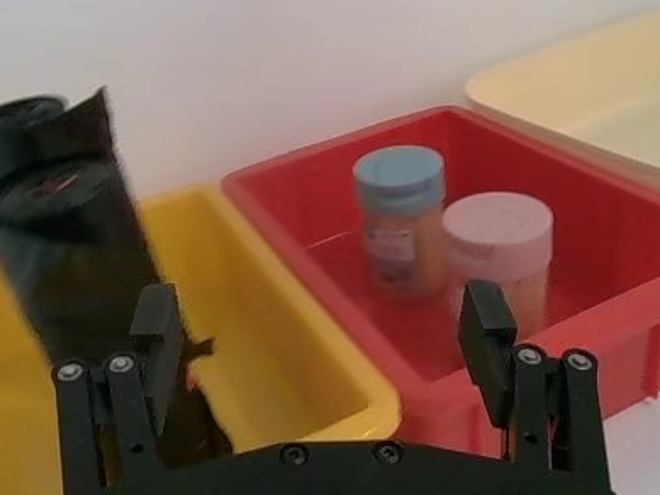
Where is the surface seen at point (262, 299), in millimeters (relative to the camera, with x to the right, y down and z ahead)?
(-36, 27, 349)

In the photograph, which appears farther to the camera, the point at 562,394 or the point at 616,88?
the point at 616,88

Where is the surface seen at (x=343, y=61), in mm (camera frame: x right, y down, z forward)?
(10, -141, 506)

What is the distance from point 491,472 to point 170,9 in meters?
0.396

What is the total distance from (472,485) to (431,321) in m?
0.278

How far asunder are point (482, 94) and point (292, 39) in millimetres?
147

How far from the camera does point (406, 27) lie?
520 millimetres

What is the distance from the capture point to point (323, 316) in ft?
0.945

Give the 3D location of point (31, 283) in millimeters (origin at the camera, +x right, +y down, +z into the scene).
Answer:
(-90, 11, 199)

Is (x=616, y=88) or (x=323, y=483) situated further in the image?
(x=616, y=88)

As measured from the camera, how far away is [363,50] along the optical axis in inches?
20.11

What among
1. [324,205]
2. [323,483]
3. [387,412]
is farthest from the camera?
[324,205]

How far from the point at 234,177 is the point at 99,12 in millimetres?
133

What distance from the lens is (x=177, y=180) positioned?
480 millimetres

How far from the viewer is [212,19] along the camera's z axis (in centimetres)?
44.7

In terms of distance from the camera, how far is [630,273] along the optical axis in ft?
1.160

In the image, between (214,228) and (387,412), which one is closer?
(387,412)

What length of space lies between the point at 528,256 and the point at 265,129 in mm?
258

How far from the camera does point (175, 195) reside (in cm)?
41.7

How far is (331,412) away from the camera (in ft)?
0.968

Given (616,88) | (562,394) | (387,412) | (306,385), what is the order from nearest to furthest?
(562,394) → (387,412) → (306,385) → (616,88)

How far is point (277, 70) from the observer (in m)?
0.483

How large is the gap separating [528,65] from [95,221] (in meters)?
0.417
